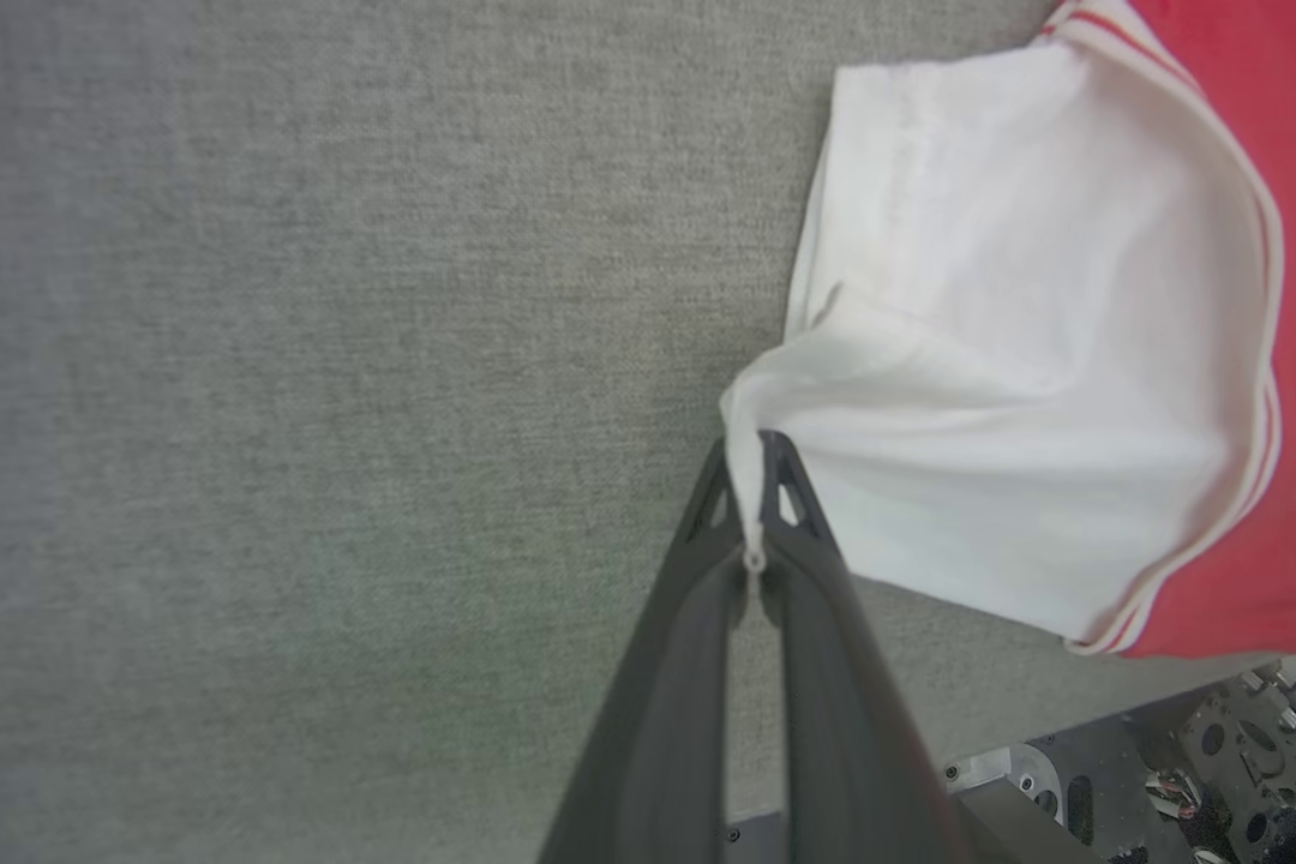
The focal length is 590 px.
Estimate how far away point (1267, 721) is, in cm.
40.8
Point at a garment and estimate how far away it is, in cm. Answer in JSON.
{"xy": [1123, 385], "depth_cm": 12.9}
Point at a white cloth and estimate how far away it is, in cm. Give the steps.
Pixel: (1001, 385)
Edge pixels: (940, 596), (1082, 51)
Apparent size = √((1082 - 940)² + (596 - 51)²) = 563 px
True size ≈ 11.9 cm
Distance from the camera = focal length × true size / apparent size = 590 × 11.9 / 563 = 12.5 cm
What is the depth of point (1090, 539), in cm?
13.5
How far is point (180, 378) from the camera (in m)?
0.091
